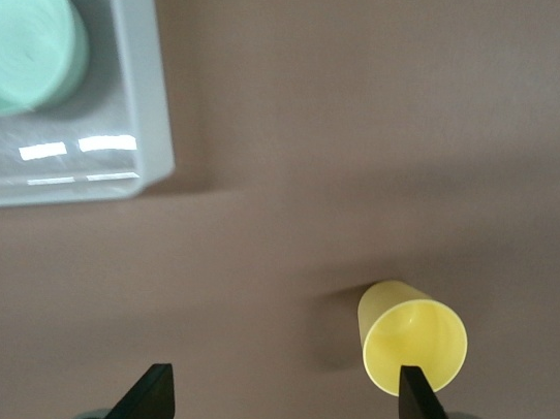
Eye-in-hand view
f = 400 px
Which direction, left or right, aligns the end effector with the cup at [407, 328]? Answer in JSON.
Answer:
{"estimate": "right"}
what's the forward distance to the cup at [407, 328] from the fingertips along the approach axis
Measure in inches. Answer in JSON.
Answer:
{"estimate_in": 7.6}
